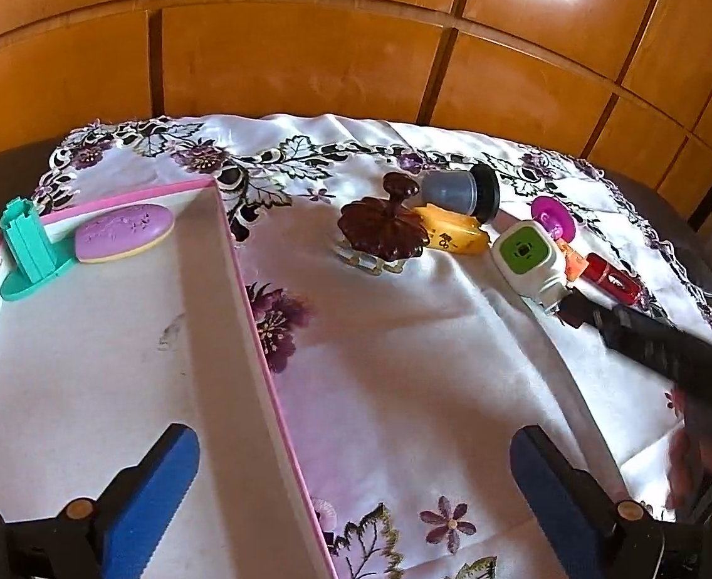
distance camera to the pink-rimmed white tray @ column 106, row 389:
17 cm
3D dist the brown lid @ column 385, row 228 to the pink-rimmed white tray @ column 106, row 389:
20 cm
the teal stand @ column 27, row 248 to the spot at pixel column 318, row 417 dist:
22 cm
measured distance the spot at pixel column 73, row 369 to the spot at pixel column 506, row 255:
31 cm
